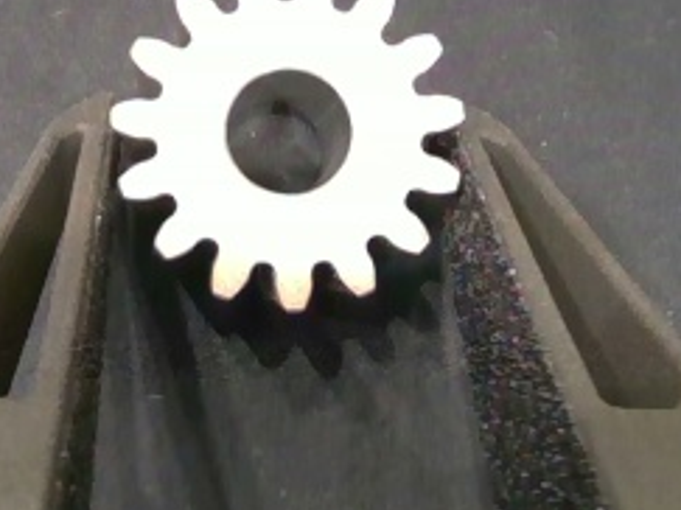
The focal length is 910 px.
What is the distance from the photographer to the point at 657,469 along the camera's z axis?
79 mm

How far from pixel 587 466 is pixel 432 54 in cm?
5.4

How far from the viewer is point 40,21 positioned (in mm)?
124

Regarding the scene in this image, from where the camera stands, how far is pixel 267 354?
131 mm

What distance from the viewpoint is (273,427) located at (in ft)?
0.431

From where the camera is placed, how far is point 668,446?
0.081 m

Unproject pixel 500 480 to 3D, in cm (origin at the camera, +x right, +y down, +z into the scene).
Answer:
(1.6, 2.3, 10.2)

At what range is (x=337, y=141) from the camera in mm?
116

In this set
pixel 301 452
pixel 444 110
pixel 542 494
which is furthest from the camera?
pixel 301 452

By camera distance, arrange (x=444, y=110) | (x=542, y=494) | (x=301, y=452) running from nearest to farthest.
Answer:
(x=542, y=494) < (x=444, y=110) < (x=301, y=452)

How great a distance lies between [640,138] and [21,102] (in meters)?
0.091

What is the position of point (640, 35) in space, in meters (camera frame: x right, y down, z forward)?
(0.044, -0.033, 0.142)

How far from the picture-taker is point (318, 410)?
0.133 metres

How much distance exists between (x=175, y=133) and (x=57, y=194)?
16 millimetres

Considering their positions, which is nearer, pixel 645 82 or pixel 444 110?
pixel 444 110

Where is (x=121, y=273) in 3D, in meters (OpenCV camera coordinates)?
(-0.031, 0.003, 0.126)

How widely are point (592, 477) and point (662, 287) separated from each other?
0.235 feet

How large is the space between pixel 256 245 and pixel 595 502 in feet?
0.147

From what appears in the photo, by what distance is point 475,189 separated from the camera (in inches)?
4.19

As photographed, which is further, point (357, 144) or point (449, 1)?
point (449, 1)

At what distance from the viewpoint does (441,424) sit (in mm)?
136

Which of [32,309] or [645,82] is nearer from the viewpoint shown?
[32,309]
